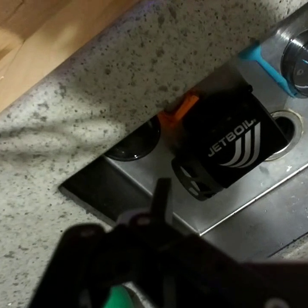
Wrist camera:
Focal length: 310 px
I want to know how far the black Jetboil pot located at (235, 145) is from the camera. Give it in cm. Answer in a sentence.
Relative to the camera, the black Jetboil pot located at (235, 145) sits at a depth of 46.9 centimeters.
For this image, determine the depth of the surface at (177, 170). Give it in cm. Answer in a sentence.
In this image, the depth of the surface at (177, 170) is roughly 52.0 centimeters.
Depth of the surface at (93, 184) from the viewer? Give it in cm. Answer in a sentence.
In camera coordinates, the surface at (93, 184) has a depth of 47.0 centimeters.
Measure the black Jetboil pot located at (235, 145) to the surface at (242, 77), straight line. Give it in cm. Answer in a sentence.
The segment joining the black Jetboil pot located at (235, 145) and the surface at (242, 77) has a length of 12.2 centimeters.
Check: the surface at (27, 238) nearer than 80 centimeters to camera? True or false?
true
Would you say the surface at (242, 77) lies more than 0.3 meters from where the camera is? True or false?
true
